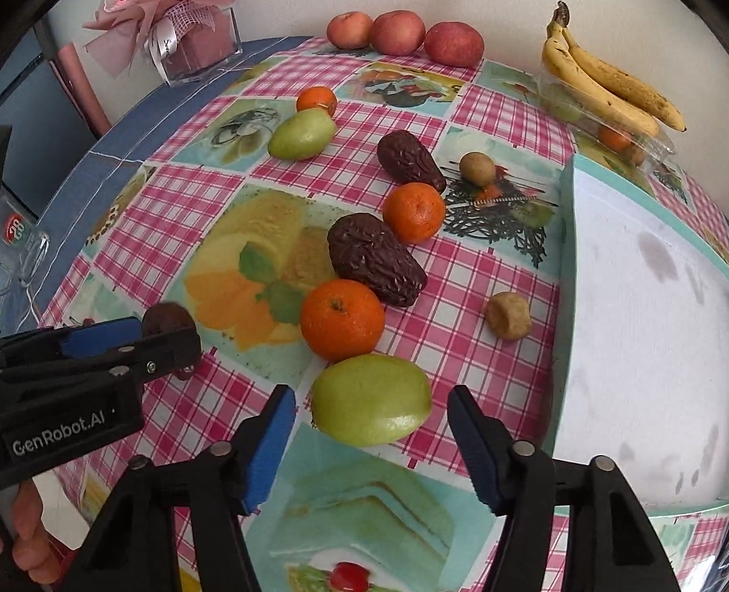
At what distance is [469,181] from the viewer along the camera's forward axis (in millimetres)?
184

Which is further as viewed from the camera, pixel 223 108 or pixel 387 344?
pixel 223 108

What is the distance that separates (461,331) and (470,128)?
7.17 inches

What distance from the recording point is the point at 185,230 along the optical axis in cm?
19.0

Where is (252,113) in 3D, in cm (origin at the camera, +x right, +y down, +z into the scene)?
(-11.6, -19.1, 25.1)

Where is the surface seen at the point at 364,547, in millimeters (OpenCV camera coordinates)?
(-1, 119, 104)

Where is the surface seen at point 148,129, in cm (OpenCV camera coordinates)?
(-29.7, -23.6, 28.1)

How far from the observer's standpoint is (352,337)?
0.123 meters

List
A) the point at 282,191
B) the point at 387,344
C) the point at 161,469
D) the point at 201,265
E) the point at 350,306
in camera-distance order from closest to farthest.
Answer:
the point at 161,469 → the point at 350,306 → the point at 387,344 → the point at 201,265 → the point at 282,191

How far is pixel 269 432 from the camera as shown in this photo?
0.080 m

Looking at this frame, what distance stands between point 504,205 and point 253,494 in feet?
0.691

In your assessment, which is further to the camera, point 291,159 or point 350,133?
point 350,133

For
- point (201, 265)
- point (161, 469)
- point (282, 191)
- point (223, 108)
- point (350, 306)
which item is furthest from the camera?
point (223, 108)

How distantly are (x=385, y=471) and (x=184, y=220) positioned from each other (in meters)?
0.218

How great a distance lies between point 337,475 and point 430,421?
0.052 metres

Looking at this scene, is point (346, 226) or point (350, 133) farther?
point (350, 133)

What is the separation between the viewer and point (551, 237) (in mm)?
173

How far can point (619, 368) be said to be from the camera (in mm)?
128

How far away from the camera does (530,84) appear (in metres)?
0.280

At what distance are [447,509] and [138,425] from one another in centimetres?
13.5

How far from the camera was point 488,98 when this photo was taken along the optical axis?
0.243m

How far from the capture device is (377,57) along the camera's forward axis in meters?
0.301

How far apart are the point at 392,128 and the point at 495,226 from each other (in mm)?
122
